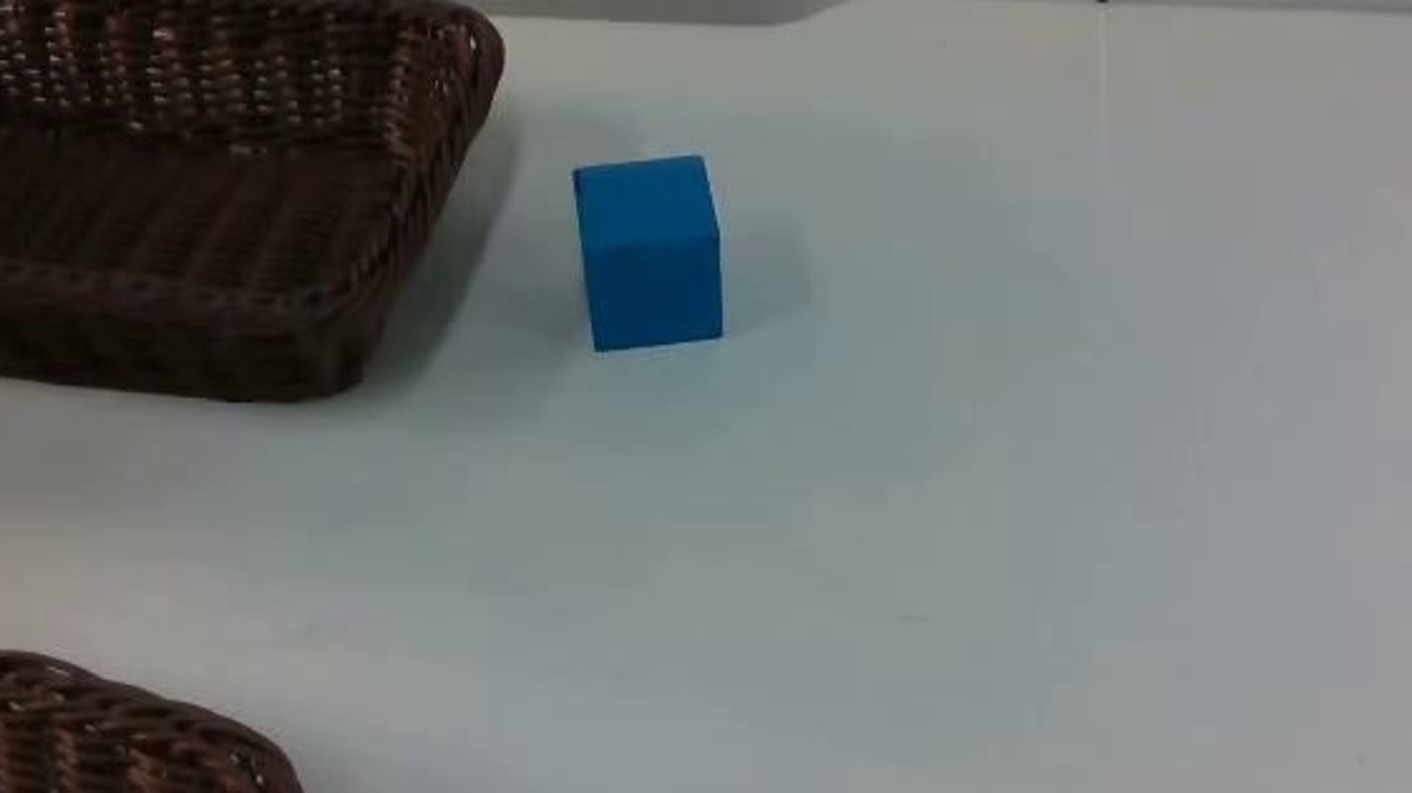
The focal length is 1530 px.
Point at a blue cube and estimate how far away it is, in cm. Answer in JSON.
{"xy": [653, 250], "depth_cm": 54.8}
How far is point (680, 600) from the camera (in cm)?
50.1
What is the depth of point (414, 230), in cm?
54.7
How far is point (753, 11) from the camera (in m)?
0.750
